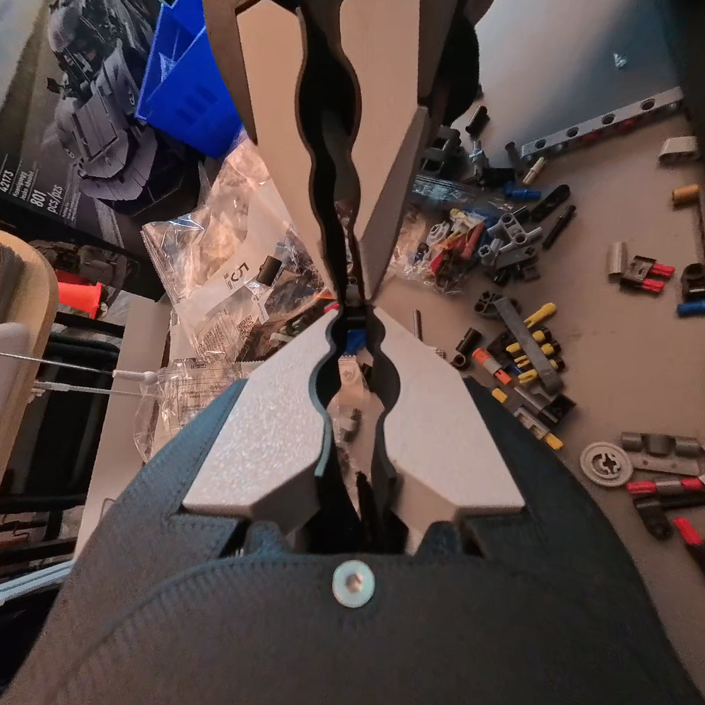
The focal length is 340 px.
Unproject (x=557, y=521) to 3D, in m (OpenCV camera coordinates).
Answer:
(0.037, 0.030, 0.061)

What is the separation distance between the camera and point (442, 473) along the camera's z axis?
0.227 feet

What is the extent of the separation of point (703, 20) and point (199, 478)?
0.900 ft

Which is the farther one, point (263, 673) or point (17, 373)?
point (17, 373)

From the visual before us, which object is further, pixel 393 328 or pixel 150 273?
pixel 150 273

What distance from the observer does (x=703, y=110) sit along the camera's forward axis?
14.8 cm

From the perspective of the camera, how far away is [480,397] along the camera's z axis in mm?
88

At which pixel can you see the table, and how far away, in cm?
(636, 372), 15.5 cm

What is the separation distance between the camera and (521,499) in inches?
2.53

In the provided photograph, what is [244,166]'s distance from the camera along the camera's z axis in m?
0.359

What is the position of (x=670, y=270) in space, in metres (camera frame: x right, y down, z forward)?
(0.144, -0.037, 0.150)

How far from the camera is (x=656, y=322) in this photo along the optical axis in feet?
0.505

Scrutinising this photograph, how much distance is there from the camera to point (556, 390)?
17.1cm

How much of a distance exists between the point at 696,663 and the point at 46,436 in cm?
138.9

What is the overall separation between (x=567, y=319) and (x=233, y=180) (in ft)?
1.133

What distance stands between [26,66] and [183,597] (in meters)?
0.563

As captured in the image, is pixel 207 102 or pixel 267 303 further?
pixel 207 102

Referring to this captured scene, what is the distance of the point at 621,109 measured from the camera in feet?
0.571
